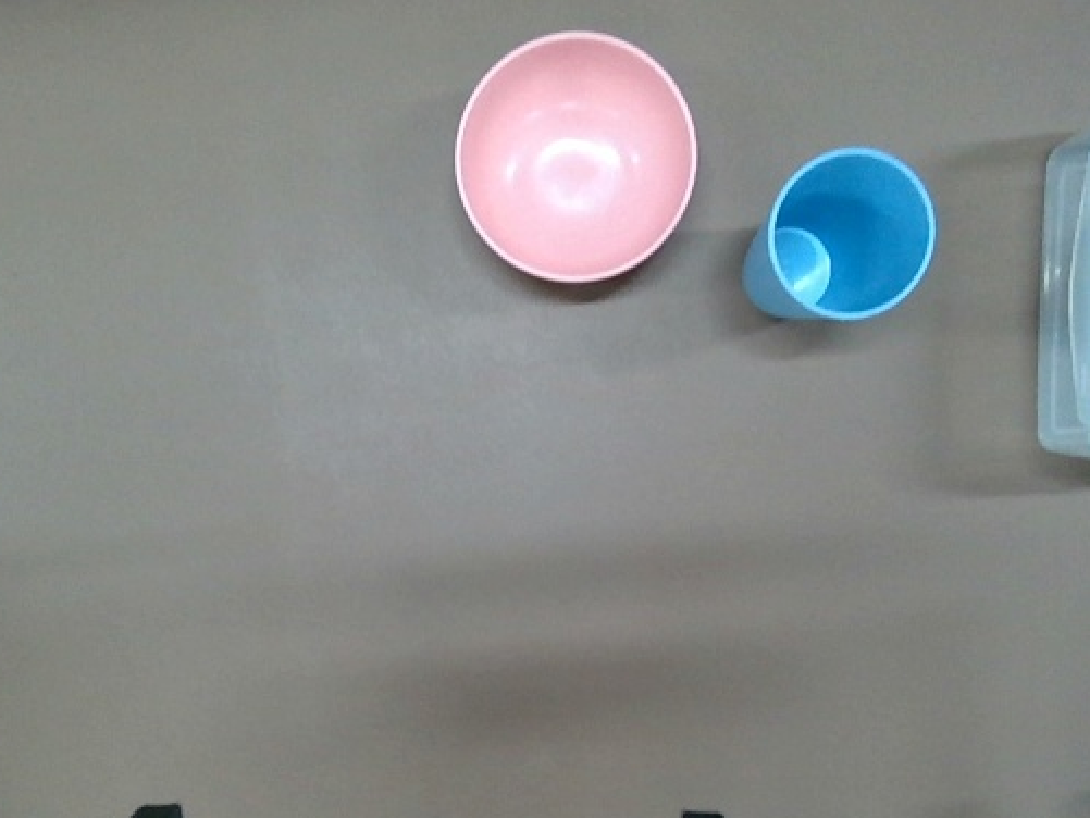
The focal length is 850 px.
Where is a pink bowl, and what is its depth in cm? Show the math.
Location: (575, 155)
Opposite edges: (455, 158), (695, 158)
Size in pixels = 695 - 455 = 240 px
Actual size ≈ 13.5 cm
Distance from the camera = focal length × actual size / size in pixels = 850 × 13.5 / 240 = 47.8 cm
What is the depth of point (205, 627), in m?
0.56
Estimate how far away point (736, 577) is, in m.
0.55
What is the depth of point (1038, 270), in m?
0.52
